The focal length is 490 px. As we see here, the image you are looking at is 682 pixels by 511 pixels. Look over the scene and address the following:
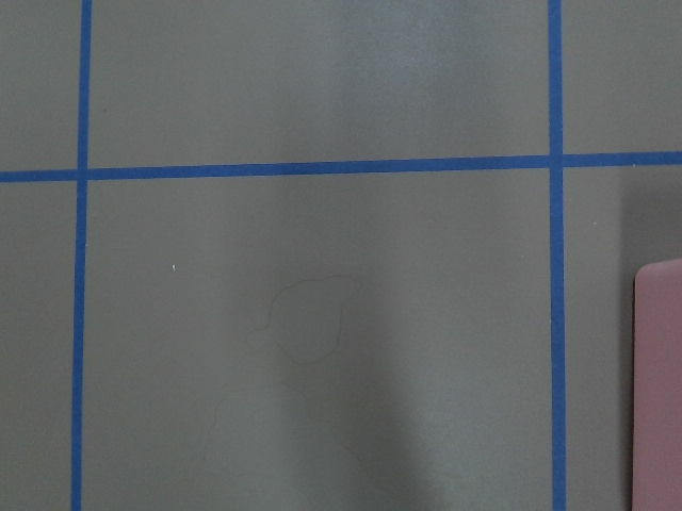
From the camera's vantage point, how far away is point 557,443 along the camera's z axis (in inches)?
14.73

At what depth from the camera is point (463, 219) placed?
1.280ft

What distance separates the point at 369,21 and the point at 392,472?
367 mm

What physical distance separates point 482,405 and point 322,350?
0.13 metres

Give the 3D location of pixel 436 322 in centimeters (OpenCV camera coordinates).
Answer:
(7.5, 5.4, 39.1)

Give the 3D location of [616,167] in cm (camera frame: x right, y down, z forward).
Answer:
(20.9, -6.6, 37.5)

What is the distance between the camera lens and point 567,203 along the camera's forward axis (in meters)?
0.38

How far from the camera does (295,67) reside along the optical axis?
0.41 metres

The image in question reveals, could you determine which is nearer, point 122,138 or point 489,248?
point 489,248

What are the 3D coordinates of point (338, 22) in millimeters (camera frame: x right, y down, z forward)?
(-3, -193, 410)

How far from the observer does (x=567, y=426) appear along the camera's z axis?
0.37 metres

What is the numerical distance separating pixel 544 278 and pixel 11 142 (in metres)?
0.48

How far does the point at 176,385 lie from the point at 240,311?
0.279 feet

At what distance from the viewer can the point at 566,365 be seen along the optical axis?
1.231 ft

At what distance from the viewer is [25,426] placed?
435mm

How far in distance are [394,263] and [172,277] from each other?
19.1 centimetres

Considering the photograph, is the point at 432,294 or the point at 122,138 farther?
the point at 122,138

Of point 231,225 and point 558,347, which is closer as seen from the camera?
point 558,347

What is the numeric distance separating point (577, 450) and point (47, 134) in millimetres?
518

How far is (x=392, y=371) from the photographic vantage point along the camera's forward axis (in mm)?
395

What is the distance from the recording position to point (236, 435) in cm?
41.1
